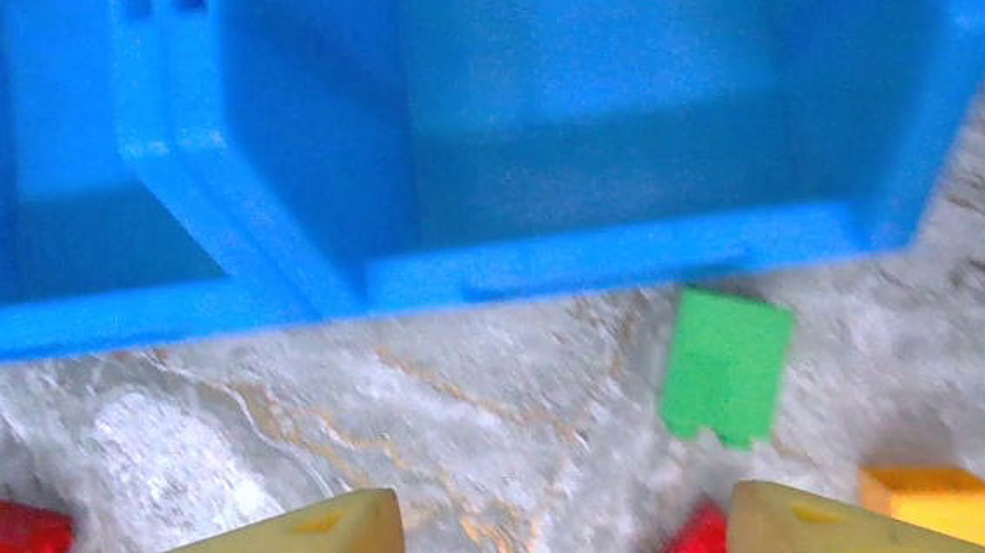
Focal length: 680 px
If a finger tracing straight across the picture must touch the orange brick at pixel x=945, y=499 before the small green lego at pixel x=728, y=339, does it start from the left or right?
[A] left
[B] right
[B]
With x increasing toward the image's left edge, which of the orange brick at pixel x=945, y=499 or the small green lego at pixel x=728, y=339 has the larger x?
[A] the small green lego
[B] the orange brick
[A]
After spinning the image half a turn, is the blue bin at pixel x=322, y=79 on the right-hand side?
[A] yes
[B] no
[A]
